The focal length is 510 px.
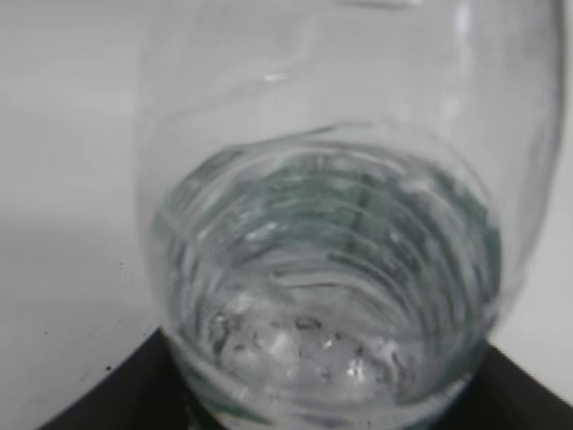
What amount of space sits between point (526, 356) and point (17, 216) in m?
0.205

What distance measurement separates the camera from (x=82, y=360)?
0.577 ft

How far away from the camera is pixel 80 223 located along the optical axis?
21.7 cm

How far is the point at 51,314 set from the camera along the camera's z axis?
7.40 inches

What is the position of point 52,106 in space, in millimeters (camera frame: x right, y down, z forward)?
(-122, -57, 271)

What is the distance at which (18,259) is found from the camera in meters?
0.204

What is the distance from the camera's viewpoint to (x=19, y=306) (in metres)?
0.190

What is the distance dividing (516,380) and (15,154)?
23.7 cm

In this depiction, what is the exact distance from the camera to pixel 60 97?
277 mm

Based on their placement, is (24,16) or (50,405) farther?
(24,16)

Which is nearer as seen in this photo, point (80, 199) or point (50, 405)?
point (50, 405)

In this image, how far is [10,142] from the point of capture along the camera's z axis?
250mm

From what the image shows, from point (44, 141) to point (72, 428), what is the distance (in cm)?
20.5

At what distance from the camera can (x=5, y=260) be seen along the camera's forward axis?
0.203 m

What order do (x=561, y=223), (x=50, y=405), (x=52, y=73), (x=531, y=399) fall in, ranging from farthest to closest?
(x=52, y=73), (x=561, y=223), (x=50, y=405), (x=531, y=399)

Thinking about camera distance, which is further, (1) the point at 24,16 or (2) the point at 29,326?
(1) the point at 24,16

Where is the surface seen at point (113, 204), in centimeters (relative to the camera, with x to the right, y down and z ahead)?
(-7.5, -0.5, 22.6)

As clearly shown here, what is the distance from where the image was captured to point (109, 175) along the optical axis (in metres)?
0.238

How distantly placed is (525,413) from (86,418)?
66 millimetres

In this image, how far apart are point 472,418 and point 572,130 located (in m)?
0.216

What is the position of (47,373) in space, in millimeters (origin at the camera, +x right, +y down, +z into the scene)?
(-78, 52, 172)

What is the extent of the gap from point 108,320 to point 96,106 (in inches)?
5.23

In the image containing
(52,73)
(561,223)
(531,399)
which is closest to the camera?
(531,399)
